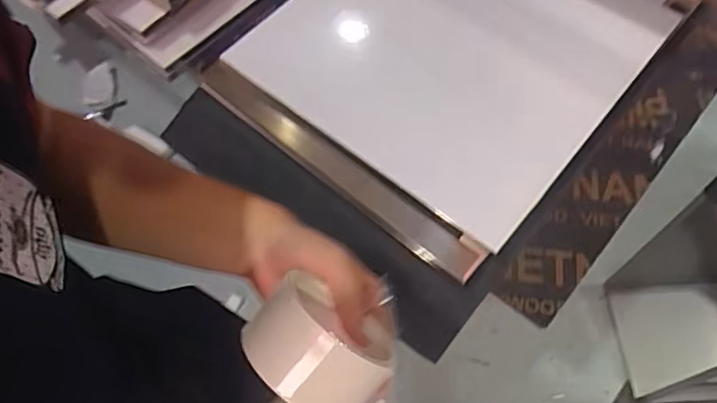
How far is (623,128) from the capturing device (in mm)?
961

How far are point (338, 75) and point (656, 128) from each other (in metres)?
0.838

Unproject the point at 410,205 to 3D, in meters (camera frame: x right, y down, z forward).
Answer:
(0.078, 0.007, 0.870)

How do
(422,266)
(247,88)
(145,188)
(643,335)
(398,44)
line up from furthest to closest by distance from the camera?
(643,335), (398,44), (247,88), (422,266), (145,188)

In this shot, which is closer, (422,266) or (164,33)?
(422,266)

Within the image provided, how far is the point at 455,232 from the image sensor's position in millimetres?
840

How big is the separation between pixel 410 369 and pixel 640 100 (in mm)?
866

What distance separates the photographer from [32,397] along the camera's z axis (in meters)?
0.513

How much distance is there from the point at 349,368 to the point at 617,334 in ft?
4.485

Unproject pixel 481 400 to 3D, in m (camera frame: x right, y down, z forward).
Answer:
(0.315, 0.509, 1.470)

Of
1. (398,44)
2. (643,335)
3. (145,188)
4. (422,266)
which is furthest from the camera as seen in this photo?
(643,335)

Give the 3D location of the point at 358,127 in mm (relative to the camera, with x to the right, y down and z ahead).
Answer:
(-1, -201, 1567)

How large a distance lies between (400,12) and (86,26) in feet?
3.843

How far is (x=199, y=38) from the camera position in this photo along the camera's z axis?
1016 mm

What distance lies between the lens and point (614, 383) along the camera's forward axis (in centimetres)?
144.0

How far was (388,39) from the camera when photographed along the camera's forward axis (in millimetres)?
1324

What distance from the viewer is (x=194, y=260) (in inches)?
17.69

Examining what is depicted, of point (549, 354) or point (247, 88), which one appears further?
point (549, 354)

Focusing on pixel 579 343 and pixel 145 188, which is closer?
pixel 145 188

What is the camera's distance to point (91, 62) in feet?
6.251

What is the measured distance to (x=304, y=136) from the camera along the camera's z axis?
37.02 inches

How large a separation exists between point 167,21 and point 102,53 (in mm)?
1000

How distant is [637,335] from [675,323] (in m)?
0.095
